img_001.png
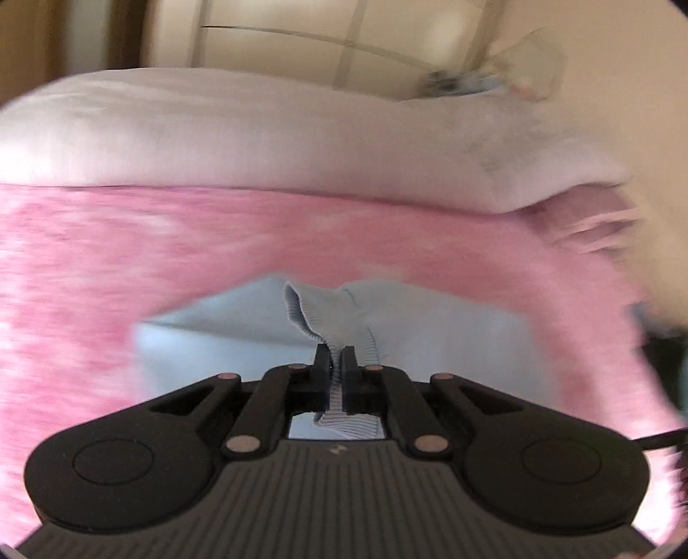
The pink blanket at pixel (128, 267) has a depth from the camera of 354 millimeters.
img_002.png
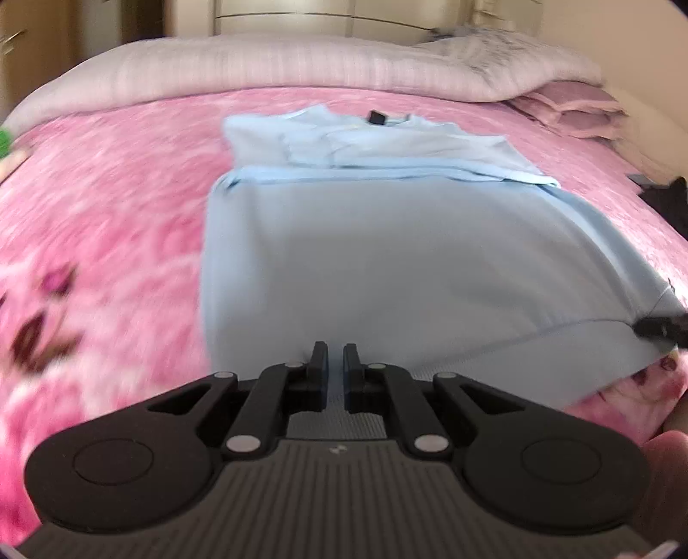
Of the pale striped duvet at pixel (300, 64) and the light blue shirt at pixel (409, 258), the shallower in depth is the light blue shirt.
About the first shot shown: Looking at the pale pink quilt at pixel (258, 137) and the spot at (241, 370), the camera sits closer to the spot at (241, 370).
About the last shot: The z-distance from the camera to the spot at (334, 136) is 390 millimeters.
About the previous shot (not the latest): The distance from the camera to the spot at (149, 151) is 433 millimeters.
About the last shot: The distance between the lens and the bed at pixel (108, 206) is 269 millimeters.
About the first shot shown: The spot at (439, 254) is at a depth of 542 millimeters.
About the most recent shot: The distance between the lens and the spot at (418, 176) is 341 millimeters.
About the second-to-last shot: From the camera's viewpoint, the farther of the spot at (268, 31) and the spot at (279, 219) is the spot at (268, 31).
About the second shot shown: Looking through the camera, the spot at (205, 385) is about 86 millimeters away.
